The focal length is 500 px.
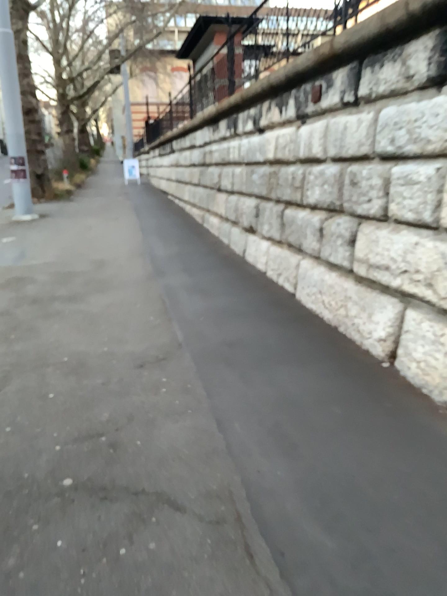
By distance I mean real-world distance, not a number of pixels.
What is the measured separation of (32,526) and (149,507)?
48 cm

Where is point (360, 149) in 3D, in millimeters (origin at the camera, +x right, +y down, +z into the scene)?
(1113, -1146, 4035)

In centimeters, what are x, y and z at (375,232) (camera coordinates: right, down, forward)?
(116, -45, 381)

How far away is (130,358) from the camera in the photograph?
369 centimetres

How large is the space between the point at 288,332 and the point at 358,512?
7.06 feet

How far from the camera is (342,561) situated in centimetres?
184

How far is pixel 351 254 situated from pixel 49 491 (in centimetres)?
293

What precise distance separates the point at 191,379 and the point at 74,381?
780mm

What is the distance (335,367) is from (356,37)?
8.87ft

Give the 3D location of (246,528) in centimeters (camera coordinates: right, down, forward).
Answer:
(10, 95, 201)

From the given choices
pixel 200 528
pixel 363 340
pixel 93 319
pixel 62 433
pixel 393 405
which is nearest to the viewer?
pixel 200 528

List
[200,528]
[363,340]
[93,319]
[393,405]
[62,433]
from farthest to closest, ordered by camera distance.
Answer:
[93,319] → [363,340] → [393,405] → [62,433] → [200,528]

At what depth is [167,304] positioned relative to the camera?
4.93 metres

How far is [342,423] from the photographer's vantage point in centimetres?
274

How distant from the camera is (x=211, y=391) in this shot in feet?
10.3

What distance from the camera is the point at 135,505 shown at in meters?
2.16

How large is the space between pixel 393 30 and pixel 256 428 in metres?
2.88

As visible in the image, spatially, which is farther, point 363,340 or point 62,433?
point 363,340

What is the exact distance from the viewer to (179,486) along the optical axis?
89.5 inches

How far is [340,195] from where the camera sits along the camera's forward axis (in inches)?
173

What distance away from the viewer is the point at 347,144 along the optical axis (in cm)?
429

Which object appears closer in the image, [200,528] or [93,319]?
[200,528]

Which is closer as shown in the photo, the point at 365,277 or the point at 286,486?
the point at 286,486
